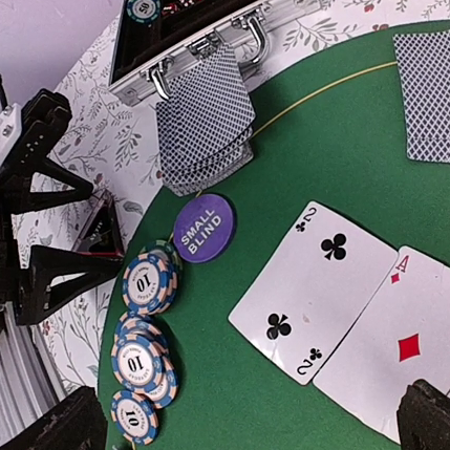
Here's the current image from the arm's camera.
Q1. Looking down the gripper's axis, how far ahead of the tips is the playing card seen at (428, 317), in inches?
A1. 2.3 in

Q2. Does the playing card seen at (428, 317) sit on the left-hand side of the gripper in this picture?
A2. no

